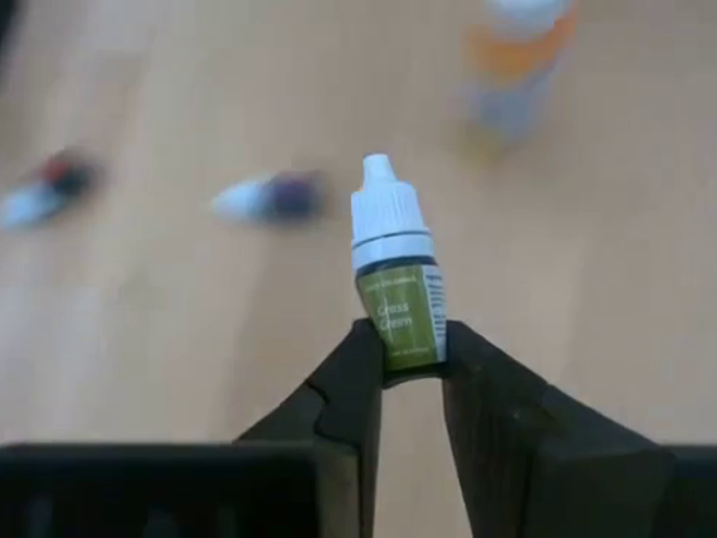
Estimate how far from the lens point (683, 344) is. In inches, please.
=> 7.6 inches
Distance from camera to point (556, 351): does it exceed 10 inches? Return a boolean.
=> false
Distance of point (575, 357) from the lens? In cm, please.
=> 19.8 centimetres
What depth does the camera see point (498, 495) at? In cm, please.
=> 6.8 centimetres
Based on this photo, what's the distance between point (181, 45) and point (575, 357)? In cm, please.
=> 24.7 centimetres
